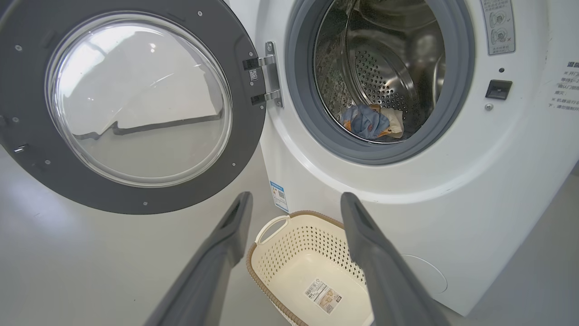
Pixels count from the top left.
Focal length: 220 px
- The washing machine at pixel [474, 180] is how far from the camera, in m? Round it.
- 0.29 metres
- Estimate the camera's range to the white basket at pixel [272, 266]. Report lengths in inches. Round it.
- 21 inches
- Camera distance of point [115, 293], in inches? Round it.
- 23 inches
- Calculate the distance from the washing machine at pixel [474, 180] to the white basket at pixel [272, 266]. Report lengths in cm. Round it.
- 45 centimetres
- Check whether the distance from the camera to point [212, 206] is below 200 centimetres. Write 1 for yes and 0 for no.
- 1
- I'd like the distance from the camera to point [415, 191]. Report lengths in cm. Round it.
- 37 centimetres
